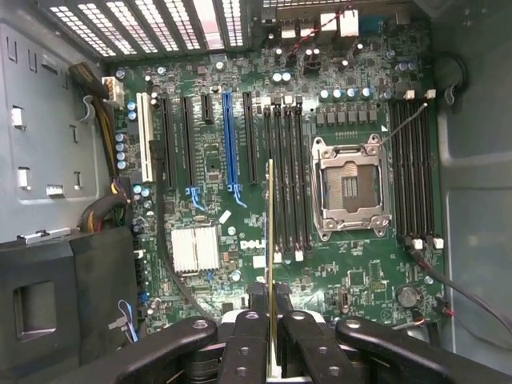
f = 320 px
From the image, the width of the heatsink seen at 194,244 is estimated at 5 centimeters.
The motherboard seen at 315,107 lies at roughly 32 centimeters from the camera.
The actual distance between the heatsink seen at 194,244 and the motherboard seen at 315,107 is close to 18 centimeters.
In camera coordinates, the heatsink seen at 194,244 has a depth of 32 centimeters.
